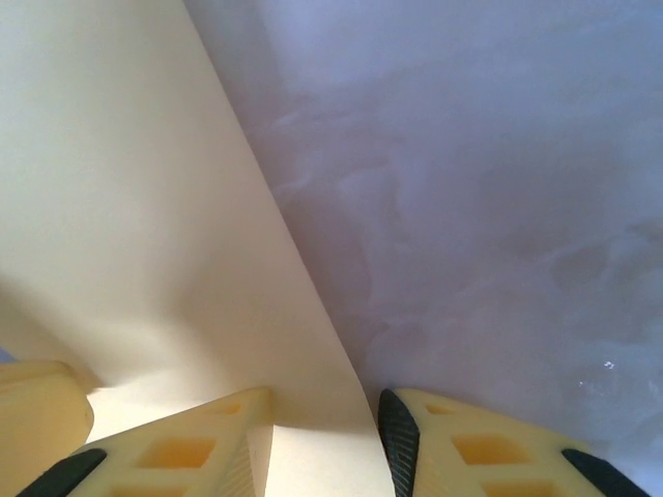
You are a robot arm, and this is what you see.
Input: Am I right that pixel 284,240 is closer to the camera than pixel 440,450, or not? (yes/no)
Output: no
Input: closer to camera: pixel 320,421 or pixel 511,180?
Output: pixel 511,180
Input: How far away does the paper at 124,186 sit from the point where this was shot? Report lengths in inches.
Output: 3.6 in
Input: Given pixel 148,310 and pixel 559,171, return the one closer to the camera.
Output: pixel 559,171
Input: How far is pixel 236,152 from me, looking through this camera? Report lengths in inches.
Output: 3.3 in
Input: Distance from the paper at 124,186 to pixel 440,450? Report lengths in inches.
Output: 3.3 in
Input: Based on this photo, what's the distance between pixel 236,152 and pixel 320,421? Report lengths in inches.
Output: 2.6 in
